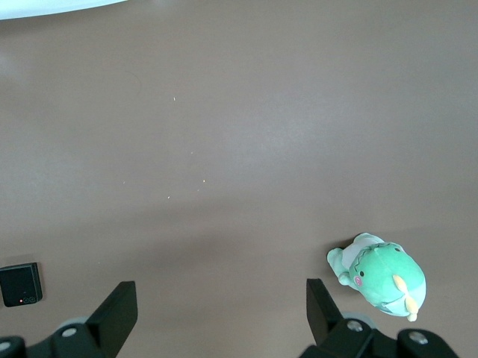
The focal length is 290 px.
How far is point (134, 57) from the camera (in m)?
0.581
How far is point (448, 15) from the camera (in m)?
0.571
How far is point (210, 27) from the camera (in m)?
0.576
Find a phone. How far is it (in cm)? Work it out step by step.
Pixel: (20, 283)
Endpoints: (17, 264), (23, 305)
Apparent size = sqrt((23 - 17)^2 + (305 - 264)^2) = 41 px
True size: about 8.9 cm
Distance = focal length * true size / apparent size = 290 * 8.9 / 41 = 63.0 cm
